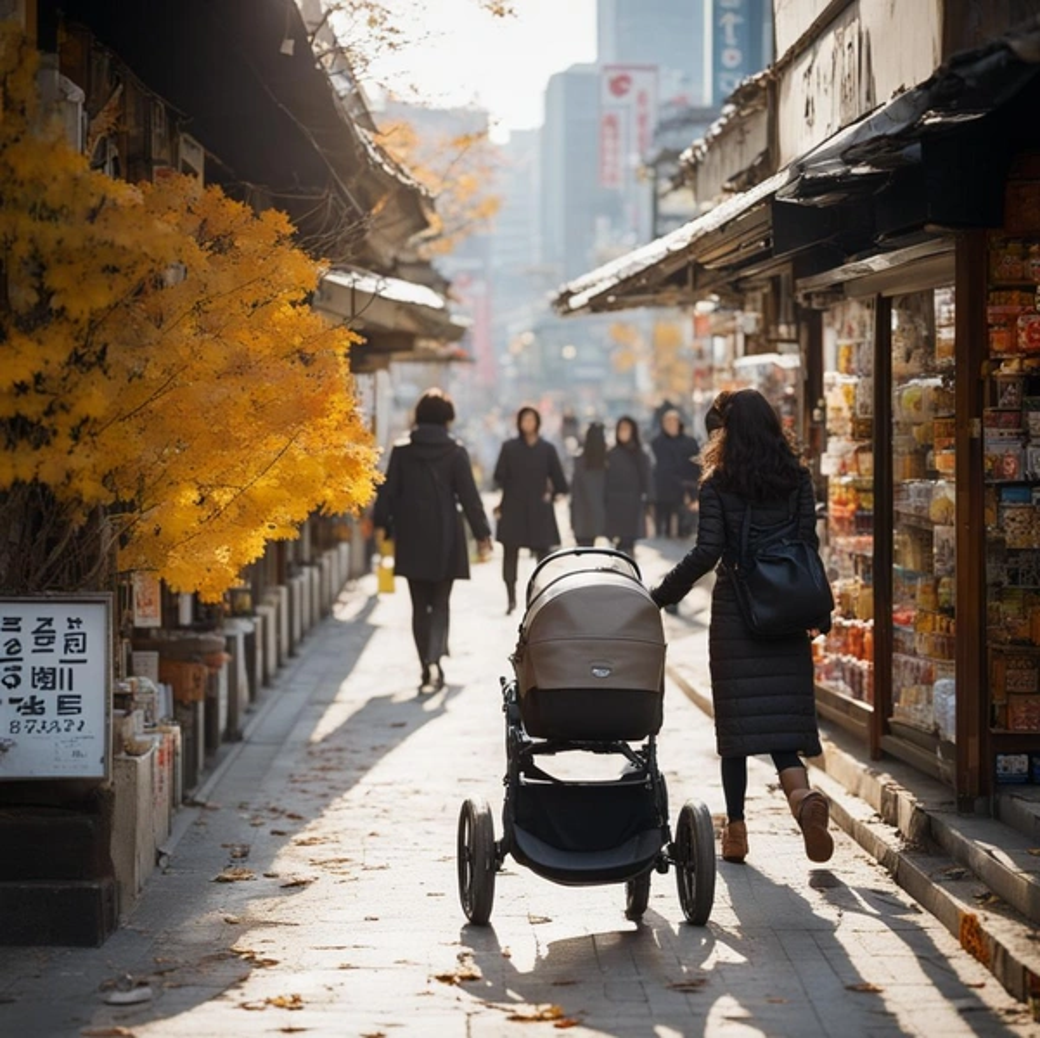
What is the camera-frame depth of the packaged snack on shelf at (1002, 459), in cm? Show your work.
Opposite edges: (1006, 438), (1006, 481)
Physical size across the view ~ 20.5 cm
Size in the image = 481 - 438 = 43 px
Focal length ~ 2040 px
Depth = focal length * physical size / size in the image = 2040 * 20.5 / 43 = 972.6 cm
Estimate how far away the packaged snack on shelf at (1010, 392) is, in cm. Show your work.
Opposite edges: (1008, 375), (1008, 409)
Physical size across the view ~ 16.2 cm
Size in the image = 409 - 375 = 34 px
Depth = focal length * physical size / size in the image = 2040 * 16.2 / 34 = 972.0 cm
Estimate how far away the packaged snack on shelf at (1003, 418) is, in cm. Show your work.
Opposite edges: (983, 417), (1023, 421)
Physical size across the view ~ 18.8 cm
Size in the image = sqrt((1023 - 983)**2 + (421 - 417)**2) = 40 px
Depth = focal length * physical size / size in the image = 2040 * 18.8 / 40 = 958.8 cm
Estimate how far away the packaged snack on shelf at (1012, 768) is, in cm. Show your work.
Opposite edges: (995, 769), (1029, 769)
Physical size across the view ~ 16.6 cm
Size in the image = 1029 - 995 = 34 px
Depth = focal length * physical size / size in the image = 2040 * 16.6 / 34 = 996.0 cm
